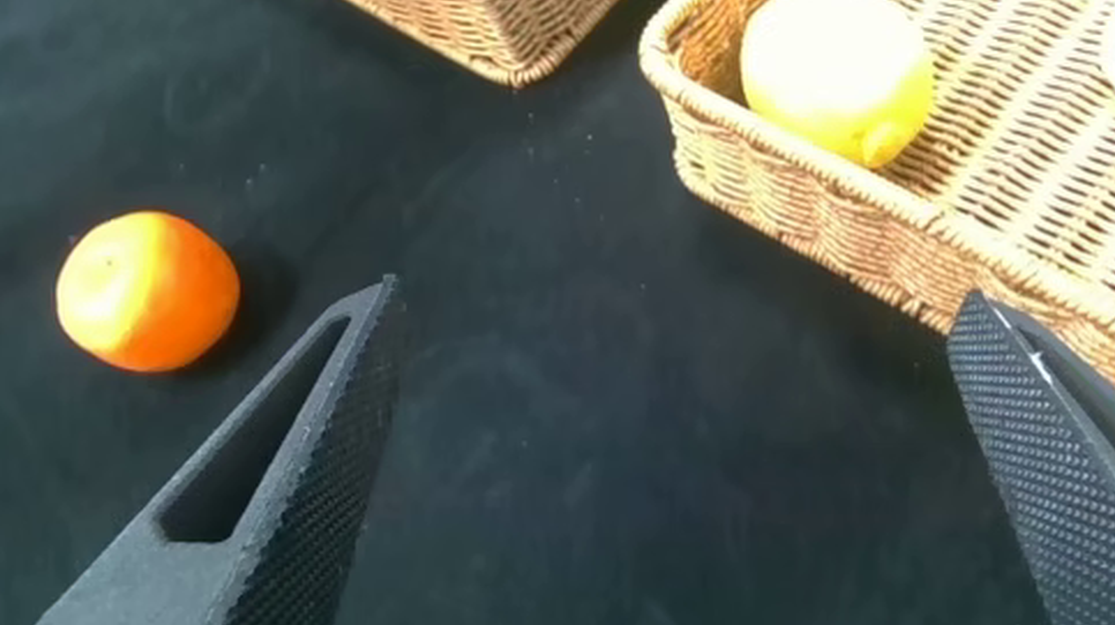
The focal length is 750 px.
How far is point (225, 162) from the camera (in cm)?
41.8
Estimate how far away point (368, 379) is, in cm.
10.4
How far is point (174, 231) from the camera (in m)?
0.342
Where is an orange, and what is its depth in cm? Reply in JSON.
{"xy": [148, 277], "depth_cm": 32.9}
